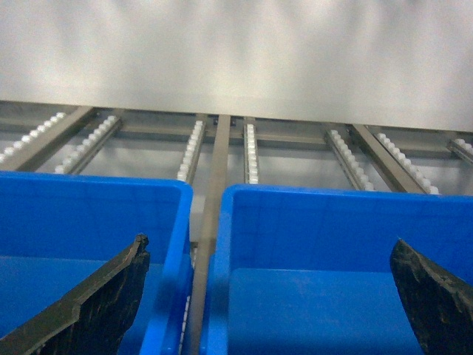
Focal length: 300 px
How big is the sideways gap from the hand to the blue box @ (64, 225), and which way in cm? left by 26.5
What is the distance between the camera and the blue box @ (64, 225) in cm? 42.6
